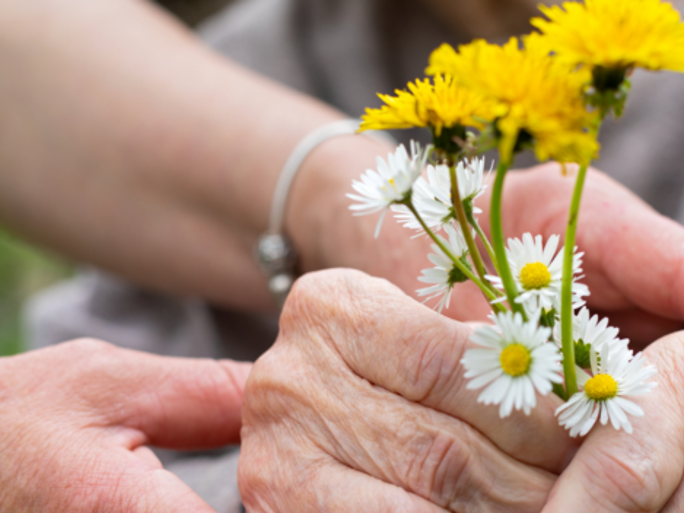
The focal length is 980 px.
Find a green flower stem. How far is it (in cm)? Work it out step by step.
Location: (568, 289)
Opposite edges: (568, 391), (582, 166)
Size in pixels = sqrt((582 - 568)^2 + (391 - 166)^2) = 225 px
Physical size ≈ 5.8 cm
Depth = focal length * physical size / size in pixels = 980 * 5.8 / 225 = 25.3 cm
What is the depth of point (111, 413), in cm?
34.3
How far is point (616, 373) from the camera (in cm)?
25.8
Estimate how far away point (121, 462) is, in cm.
32.1
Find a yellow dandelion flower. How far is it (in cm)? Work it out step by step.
Location: (525, 96)
Opposite edges: (442, 45), (597, 146)
Size in pixels = sqrt((597 - 442)^2 + (146 - 45)^2) = 185 px
Physical size ≈ 4.2 cm
Depth = focal length * physical size / size in pixels = 980 * 4.2 / 185 = 22.2 cm
